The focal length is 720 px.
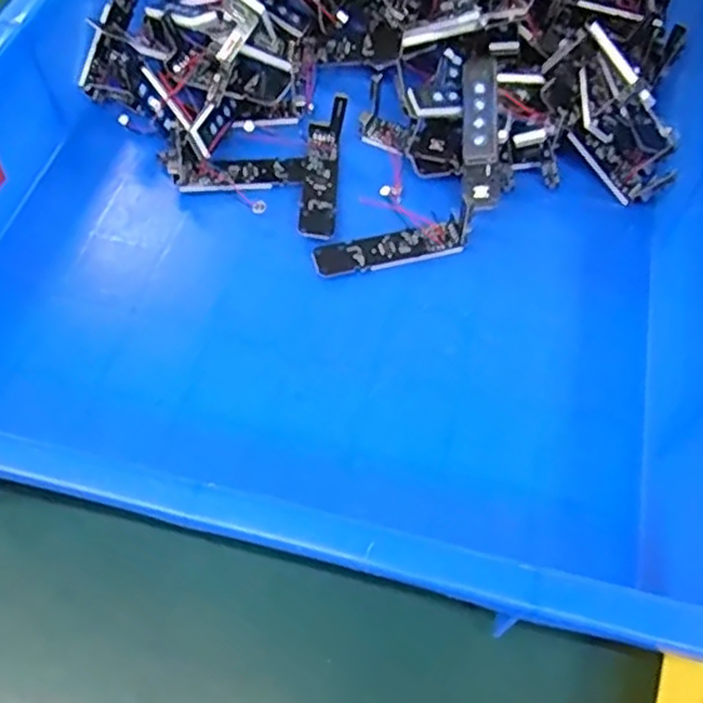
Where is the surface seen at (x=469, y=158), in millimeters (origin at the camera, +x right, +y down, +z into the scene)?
(62, -102, 378)

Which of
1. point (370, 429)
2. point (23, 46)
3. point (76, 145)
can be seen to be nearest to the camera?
point (370, 429)

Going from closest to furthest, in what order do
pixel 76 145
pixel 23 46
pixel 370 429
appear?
pixel 370 429, pixel 23 46, pixel 76 145

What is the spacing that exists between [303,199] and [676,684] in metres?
0.28

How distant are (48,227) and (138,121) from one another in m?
0.09

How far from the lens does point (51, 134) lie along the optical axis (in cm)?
40.4

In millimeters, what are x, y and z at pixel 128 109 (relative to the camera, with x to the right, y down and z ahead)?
(-130, -141, 418)

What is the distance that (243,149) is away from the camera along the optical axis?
40.3cm

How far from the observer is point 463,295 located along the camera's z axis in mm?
361

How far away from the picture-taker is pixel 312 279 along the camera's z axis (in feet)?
1.18

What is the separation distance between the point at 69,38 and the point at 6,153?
77 mm

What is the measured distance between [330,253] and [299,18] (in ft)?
0.60

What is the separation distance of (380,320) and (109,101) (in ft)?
0.71

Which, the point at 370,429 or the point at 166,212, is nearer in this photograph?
the point at 370,429

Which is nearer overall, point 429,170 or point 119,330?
point 119,330

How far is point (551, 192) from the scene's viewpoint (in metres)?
0.40

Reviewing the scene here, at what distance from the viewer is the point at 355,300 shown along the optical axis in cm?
35.7

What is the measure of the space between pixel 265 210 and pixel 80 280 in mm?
101

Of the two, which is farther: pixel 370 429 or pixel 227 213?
pixel 227 213

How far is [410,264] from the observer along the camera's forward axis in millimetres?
367

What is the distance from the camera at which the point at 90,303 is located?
0.36 m

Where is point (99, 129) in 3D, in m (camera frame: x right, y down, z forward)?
(-0.147, -0.129, 0.418)

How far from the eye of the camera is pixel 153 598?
288 millimetres
